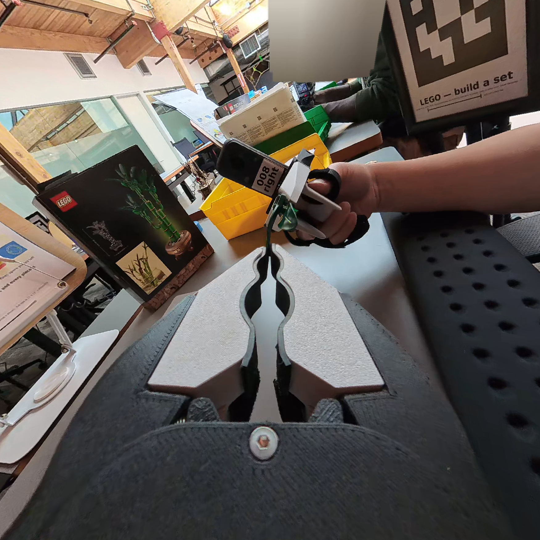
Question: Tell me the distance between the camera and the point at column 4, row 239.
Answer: Around 0.400 m

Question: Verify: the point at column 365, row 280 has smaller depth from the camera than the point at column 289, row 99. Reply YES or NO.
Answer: YES

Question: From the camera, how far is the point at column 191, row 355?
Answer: Around 0.073 m

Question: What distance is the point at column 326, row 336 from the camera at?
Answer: Around 0.078 m

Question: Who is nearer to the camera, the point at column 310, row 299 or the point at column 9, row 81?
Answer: The point at column 310, row 299

